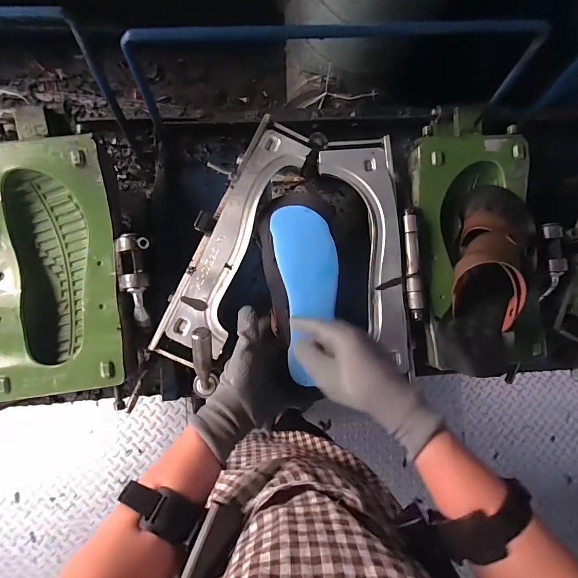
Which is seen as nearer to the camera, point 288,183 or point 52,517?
point 288,183

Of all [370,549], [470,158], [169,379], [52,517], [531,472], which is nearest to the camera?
[370,549]

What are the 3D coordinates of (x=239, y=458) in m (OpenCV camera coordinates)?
(-0.076, 0.258, 0.539)

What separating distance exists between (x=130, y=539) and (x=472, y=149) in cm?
62.6

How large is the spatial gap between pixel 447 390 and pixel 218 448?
1.255m

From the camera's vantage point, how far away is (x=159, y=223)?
0.629 meters

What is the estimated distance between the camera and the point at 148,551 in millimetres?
311

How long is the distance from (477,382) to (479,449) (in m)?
0.250

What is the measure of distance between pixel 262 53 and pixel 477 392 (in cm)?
155.2

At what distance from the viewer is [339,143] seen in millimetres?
528

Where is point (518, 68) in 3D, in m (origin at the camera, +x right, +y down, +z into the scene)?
(0.339, -0.326, 0.523)

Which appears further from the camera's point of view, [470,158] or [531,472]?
[531,472]

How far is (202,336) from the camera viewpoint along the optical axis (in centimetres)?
43.6

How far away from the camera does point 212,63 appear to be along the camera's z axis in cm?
135.1

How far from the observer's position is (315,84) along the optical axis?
928mm

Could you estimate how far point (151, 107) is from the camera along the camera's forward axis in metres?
0.526

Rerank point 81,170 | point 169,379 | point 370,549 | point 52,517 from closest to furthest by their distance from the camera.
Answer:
point 370,549 < point 81,170 < point 169,379 < point 52,517

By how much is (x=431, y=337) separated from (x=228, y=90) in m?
1.254

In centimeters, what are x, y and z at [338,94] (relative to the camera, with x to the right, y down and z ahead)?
(12.4, -48.6, 88.7)

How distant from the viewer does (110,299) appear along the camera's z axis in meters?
0.480

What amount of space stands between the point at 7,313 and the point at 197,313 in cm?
24.6

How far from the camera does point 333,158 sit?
0.524 meters

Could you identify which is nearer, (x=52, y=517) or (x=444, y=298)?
(x=444, y=298)
